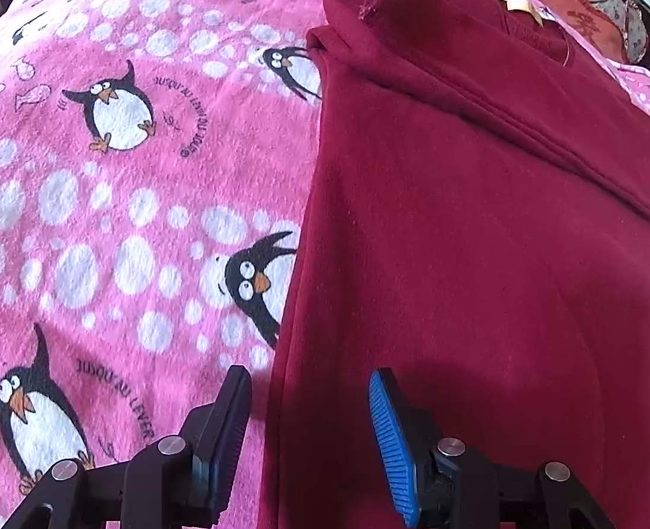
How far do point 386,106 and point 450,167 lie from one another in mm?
48

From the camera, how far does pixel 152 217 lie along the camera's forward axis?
133 millimetres

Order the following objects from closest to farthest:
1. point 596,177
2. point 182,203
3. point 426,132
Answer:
point 182,203 → point 426,132 → point 596,177

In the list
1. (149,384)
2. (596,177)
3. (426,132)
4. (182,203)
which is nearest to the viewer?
(149,384)

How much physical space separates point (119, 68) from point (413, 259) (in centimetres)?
17.4

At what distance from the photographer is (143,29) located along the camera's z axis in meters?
0.161

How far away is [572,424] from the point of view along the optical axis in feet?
0.442

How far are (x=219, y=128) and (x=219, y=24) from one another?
9.0 cm

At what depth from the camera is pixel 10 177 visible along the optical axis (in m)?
0.109

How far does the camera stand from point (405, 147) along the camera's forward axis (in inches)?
7.11

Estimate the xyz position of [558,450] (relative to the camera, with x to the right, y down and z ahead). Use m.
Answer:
(0.111, 0.083, 0.129)

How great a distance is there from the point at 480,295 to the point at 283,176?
10.4 centimetres

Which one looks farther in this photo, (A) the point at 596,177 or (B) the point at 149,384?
(A) the point at 596,177

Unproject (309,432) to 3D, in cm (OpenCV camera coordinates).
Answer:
(-0.5, 5.6, 11.3)

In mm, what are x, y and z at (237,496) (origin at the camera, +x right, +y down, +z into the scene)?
(-30, 80, 106)

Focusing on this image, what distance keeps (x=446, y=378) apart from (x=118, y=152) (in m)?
0.168

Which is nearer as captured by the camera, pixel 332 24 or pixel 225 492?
pixel 225 492

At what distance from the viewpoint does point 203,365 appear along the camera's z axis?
0.398 ft

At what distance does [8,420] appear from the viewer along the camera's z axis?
8.2cm

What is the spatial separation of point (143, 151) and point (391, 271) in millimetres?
117

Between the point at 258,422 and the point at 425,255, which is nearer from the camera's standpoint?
the point at 258,422

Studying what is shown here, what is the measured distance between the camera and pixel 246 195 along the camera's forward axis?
0.152m

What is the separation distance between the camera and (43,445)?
0.281 ft
